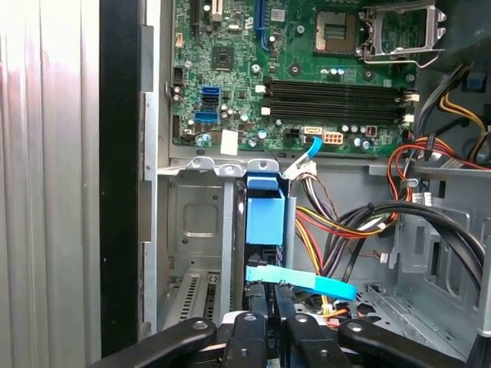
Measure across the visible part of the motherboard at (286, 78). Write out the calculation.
Actual size ≈ 24.2 cm
Endpoints: (173, 78), (414, 78)
Apparent size = 414 − 173 = 241 px
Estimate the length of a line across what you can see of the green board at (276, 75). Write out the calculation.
Actual size ≈ 23.1 cm
Endpoints: (182, 75), (413, 75)
Apparent size = 413 − 182 = 231 px
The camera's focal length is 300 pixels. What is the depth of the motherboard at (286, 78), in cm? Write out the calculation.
Distance = focal length × actual size / apparent size = 300 × 24.2 / 241 = 30.1 cm
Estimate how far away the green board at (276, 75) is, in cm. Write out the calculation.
Distance = focal length × actual size / apparent size = 300 × 23.1 / 231 = 30.0 cm
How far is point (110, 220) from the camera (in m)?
0.149
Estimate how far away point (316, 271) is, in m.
0.260
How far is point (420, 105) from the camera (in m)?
0.318
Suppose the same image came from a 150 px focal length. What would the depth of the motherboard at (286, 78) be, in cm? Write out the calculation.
Distance = focal length × actual size / apparent size = 150 × 24.2 / 241 = 15.1 cm
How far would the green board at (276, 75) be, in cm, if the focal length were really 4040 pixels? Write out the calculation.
Distance = focal length × actual size / apparent size = 4040 × 23.1 / 231 = 404.0 cm
